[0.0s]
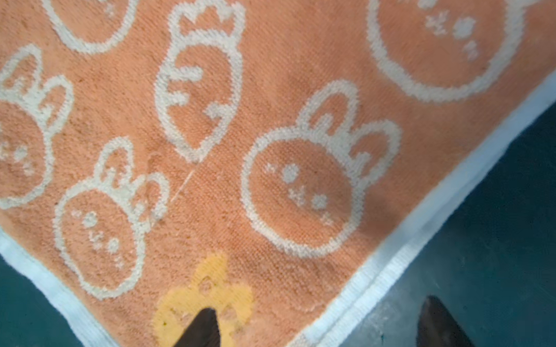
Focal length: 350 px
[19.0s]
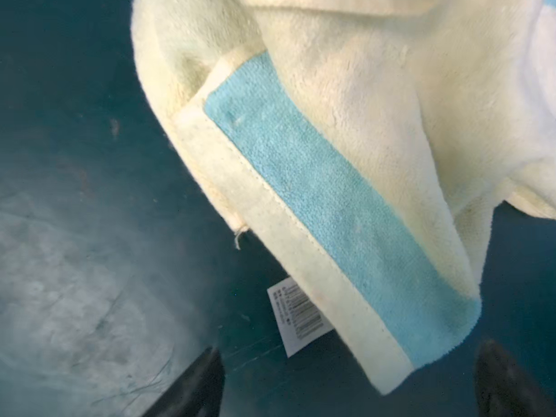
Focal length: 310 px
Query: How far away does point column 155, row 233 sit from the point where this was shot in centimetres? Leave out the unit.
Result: 13.8
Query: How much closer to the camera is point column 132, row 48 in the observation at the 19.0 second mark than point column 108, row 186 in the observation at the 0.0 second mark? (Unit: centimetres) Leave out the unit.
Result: 2.1
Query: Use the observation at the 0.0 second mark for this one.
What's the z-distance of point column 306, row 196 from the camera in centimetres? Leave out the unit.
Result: 13.6
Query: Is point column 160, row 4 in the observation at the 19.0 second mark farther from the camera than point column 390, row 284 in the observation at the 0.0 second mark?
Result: nope
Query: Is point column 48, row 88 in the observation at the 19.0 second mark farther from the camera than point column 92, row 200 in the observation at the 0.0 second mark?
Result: nope
